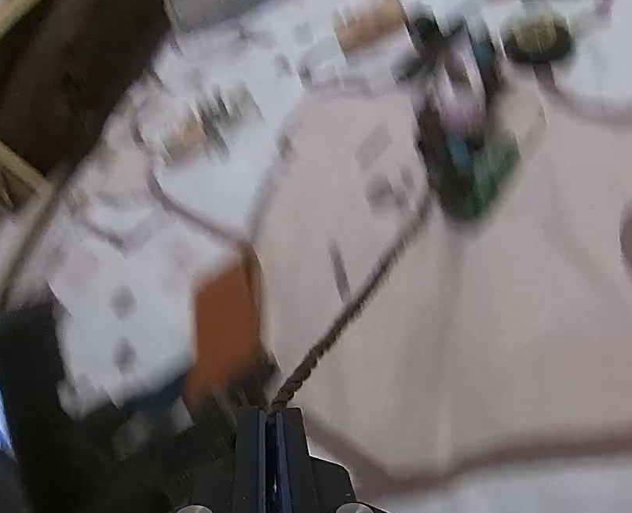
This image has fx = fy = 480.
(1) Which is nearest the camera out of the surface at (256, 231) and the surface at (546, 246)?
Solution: the surface at (546, 246)
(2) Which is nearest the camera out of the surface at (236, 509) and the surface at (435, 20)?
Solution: the surface at (236, 509)
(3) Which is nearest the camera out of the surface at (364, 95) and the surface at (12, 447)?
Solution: the surface at (12, 447)
